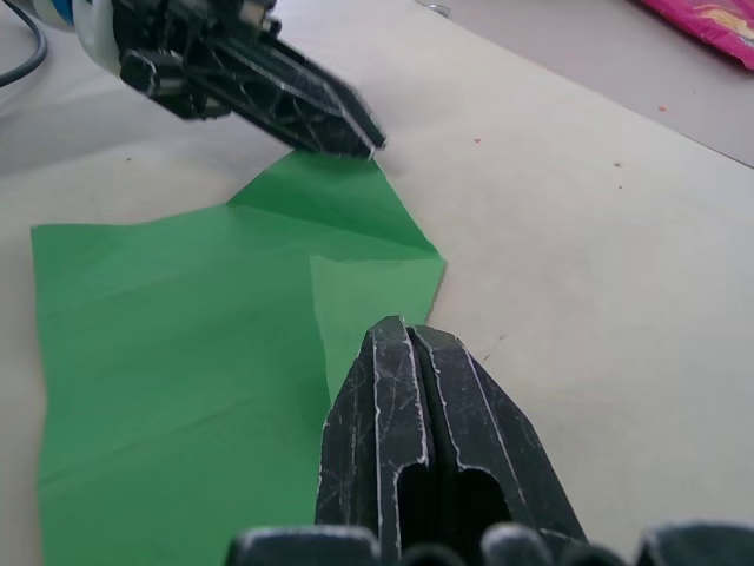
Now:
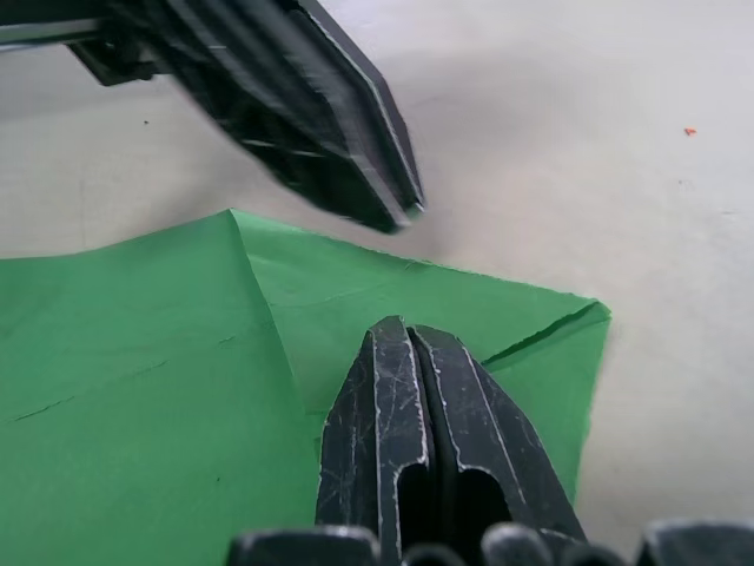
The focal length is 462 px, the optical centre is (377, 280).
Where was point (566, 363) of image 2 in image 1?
[407, 266]
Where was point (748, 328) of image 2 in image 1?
[513, 239]
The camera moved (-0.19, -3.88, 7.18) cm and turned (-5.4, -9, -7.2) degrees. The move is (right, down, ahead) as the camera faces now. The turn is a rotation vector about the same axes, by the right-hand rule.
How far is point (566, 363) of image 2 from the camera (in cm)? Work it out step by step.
In image 1: (407, 266)
Lens distortion: small
With the camera's turn undone = (407, 266) rotated by (5.4, 9, 7.2) degrees = (486, 230)
Disparity in y = 230 - 363 = -133 px
Pixels from centre = 230 - 280 = -50 px
Depth = (focal length * move down - pixels from centre * move ahead) / disparity = (462 * (-3.88) - (-50) * 7.18) / (-133) = (-1792.56 - (-359)) / (-133) = -1433.56 / (-133) = 10.8 cm
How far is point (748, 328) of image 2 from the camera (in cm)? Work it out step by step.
In image 1: (513, 239)
Lens distortion: small
With the camera's turn undone = (513, 239) rotated by (5.4, 9, 7.2) degrees = (606, 214)
Disparity in x = 606 - 748 = -142 px
Pixels from centre = 606 - 377 = 229 px
Depth = (focal length * move right - pixels from centre * move ahead) / disparity = (462 * (-0.19) - 229 * 7.18) / (-142) = (-87.78 - 1644.22) / (-142) = -1732 / (-142) = 12.2 cm
